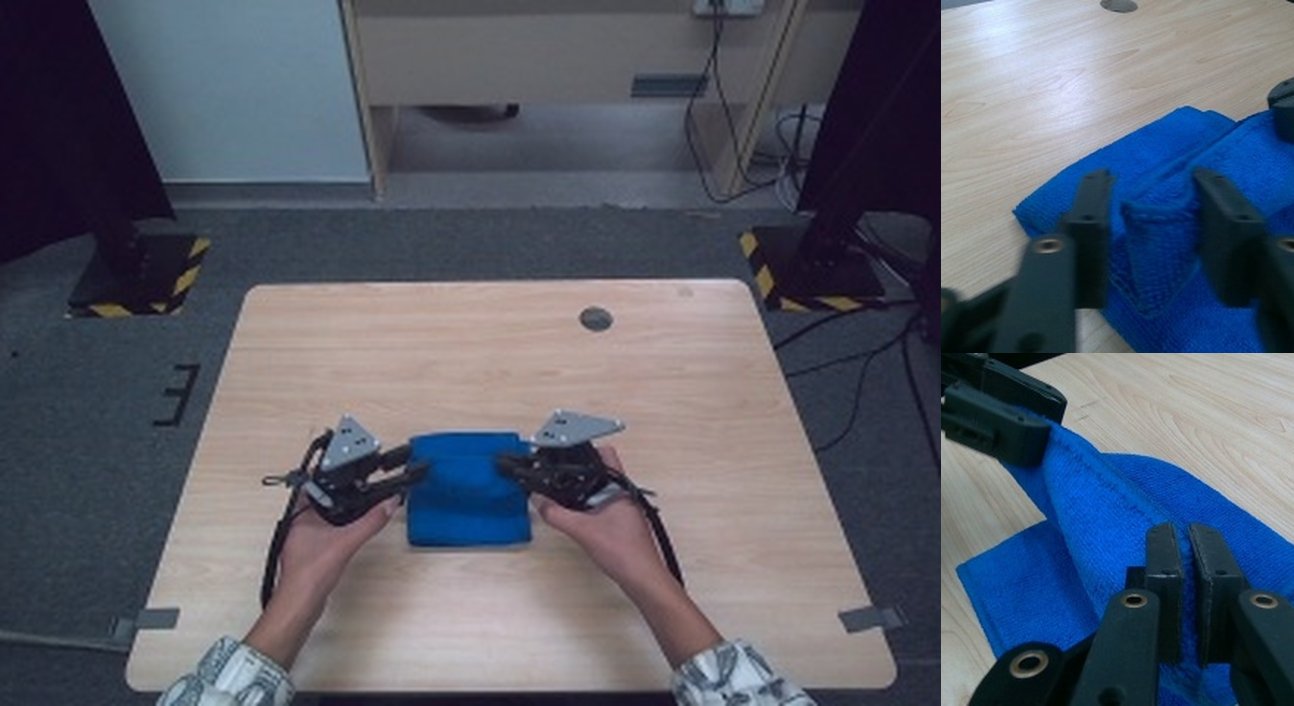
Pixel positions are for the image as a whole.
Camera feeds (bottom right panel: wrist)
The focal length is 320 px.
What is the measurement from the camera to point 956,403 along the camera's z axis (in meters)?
0.134

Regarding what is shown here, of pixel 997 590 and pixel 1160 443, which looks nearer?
pixel 997 590

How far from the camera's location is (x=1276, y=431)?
0.256 meters

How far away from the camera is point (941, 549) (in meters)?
0.229

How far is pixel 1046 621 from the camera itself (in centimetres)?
16.7

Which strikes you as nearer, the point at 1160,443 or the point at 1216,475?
the point at 1216,475

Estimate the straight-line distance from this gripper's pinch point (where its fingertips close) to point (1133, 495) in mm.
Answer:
25

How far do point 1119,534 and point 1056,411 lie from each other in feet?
0.291

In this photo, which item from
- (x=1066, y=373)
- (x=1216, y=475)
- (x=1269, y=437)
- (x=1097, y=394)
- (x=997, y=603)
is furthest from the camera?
(x=1066, y=373)

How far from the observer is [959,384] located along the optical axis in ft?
0.445

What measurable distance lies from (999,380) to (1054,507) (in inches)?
2.70

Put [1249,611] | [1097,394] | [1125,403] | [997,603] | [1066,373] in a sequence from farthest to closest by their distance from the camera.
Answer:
[1066,373] → [1097,394] → [1125,403] → [997,603] → [1249,611]

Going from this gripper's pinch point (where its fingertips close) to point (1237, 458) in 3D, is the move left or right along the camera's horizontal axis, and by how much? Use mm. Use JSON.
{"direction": "right", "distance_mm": 72}

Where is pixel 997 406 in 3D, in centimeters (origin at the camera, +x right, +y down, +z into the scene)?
(-4.9, -5.1, 13.8)

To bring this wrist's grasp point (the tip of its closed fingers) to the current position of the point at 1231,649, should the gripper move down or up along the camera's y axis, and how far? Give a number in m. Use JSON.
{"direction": "down", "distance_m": 0.022}

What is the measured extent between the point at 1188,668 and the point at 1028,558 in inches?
5.56

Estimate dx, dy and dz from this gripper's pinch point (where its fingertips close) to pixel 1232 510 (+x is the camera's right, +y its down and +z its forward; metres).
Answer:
(0.044, -0.017, 0.064)

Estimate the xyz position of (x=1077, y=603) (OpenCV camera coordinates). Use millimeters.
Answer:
(-21, 39, 170)

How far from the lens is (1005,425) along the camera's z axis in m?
0.138

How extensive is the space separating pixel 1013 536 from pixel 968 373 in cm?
9.7

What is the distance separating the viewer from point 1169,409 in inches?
12.02

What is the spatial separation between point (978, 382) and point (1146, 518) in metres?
0.116

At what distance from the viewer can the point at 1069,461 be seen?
138 mm

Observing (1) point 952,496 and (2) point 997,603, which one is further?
(1) point 952,496

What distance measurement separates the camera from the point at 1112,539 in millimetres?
106

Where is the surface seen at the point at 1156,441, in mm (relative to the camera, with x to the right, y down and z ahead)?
(34, -75, 272)

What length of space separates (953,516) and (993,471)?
2.08 inches
